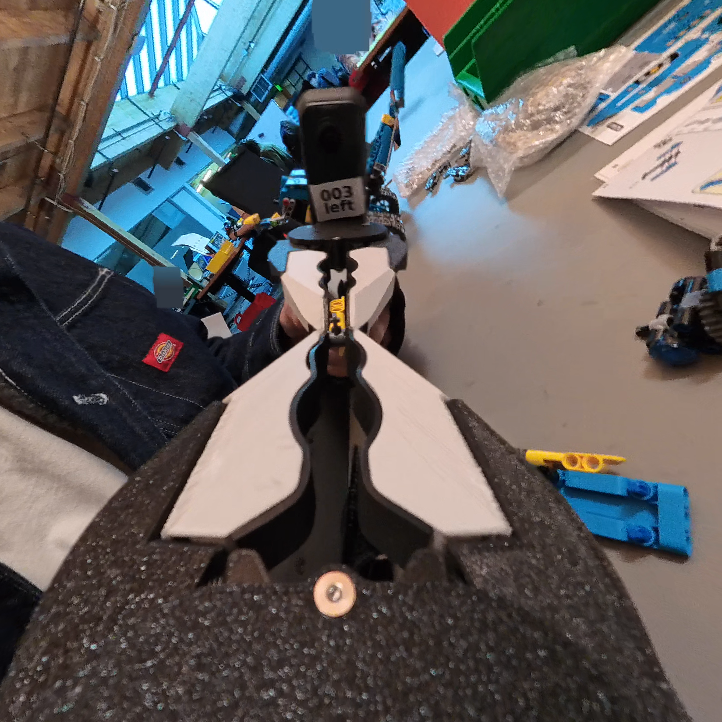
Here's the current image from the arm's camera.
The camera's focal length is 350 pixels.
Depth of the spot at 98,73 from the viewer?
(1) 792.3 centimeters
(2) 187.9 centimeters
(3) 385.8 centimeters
(3) 385.8 centimeters
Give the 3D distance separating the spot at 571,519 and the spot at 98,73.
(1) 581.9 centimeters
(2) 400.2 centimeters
(1) 581.9 centimeters
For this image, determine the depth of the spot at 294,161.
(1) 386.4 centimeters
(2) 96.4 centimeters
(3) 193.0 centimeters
(1) 386.4 centimeters
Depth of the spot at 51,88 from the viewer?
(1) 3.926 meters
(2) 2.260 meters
(1) 3.926 meters
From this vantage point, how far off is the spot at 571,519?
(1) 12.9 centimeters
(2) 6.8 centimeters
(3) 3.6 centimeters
(2) 6.8 centimeters
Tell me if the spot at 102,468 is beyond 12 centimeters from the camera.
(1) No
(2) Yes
(2) Yes
